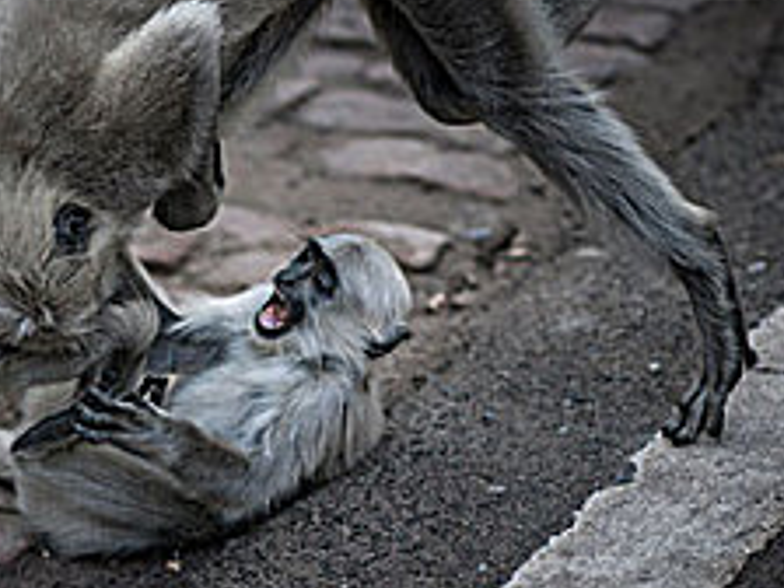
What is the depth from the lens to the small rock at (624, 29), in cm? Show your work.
Opposite edges: (592, 19), (670, 35)
Actual span parallel to the image plane ≈ 23.7 cm
Span in the image = √((670 - 592)² + (35 - 19)²) = 80 px
Focal length ≈ 2060 px
Depth = focal length · actual span / span in the image = 2060 · 23.7 / 80 = 610.3 cm
